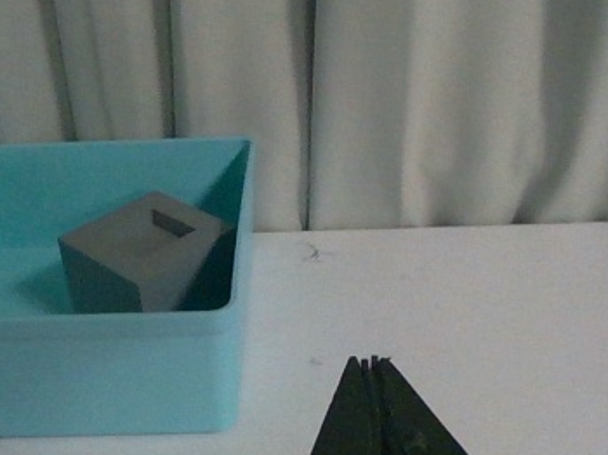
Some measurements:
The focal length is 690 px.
The spot at pixel (603,120) is how far from the camera? Report lengths in inches. A rough figure will do. Digits only. -> 23
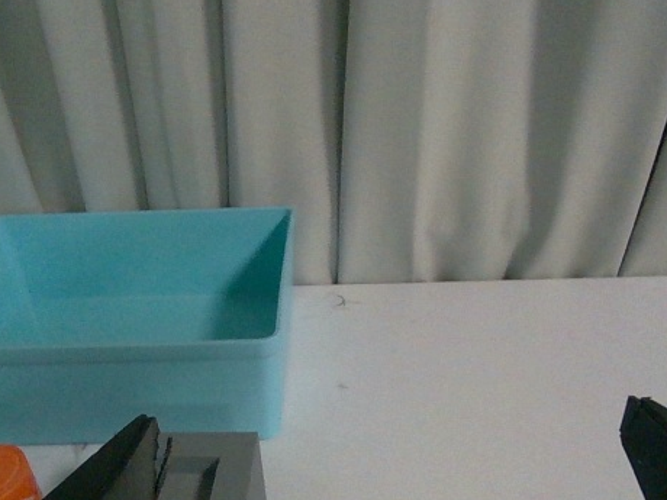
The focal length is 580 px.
The spot at pixel (541,206) is how far from the camera? Report lengths in inches. A rough figure will do. Digits only. -> 24
